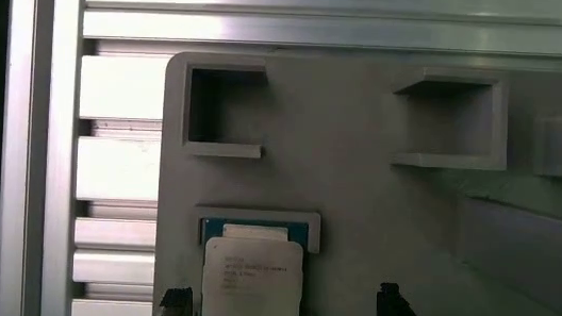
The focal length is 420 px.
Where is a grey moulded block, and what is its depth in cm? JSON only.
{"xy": [453, 114], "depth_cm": 19.2}
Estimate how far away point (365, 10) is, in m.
0.207
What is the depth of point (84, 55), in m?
0.209
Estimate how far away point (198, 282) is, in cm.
19.7
